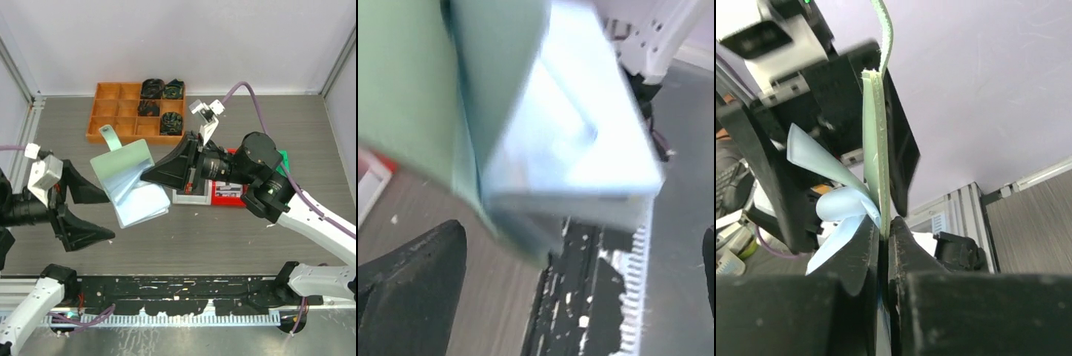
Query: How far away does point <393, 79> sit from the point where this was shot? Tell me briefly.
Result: Somewhere near 99 millimeters.
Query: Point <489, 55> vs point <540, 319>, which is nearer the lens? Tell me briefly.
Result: Point <489, 55>, I think.
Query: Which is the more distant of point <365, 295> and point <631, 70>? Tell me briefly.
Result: Point <631, 70> is more distant.
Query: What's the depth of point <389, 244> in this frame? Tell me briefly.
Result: Roughly 549 millimeters from the viewpoint.
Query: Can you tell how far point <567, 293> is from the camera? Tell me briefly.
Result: Close to 548 millimeters.
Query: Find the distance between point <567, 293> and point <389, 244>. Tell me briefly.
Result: 221 millimeters or so.
